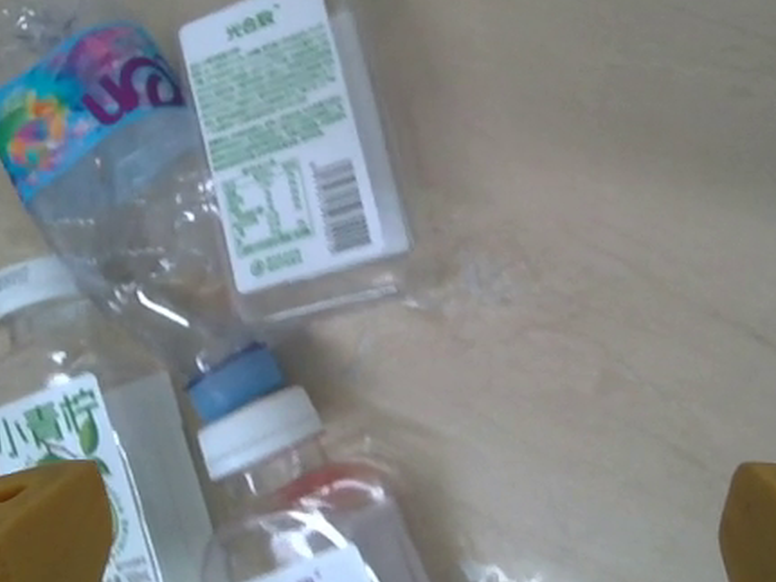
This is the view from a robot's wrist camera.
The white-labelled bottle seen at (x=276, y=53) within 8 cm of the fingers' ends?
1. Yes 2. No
2

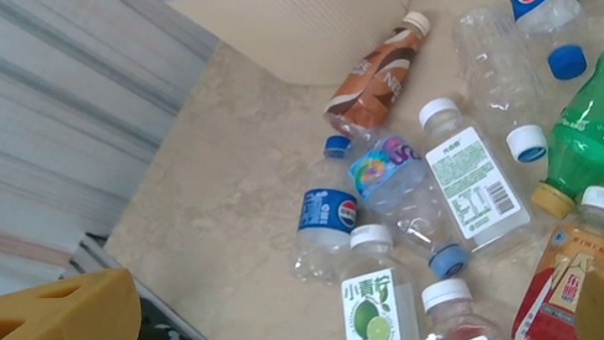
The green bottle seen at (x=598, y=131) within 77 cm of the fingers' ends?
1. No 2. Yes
2

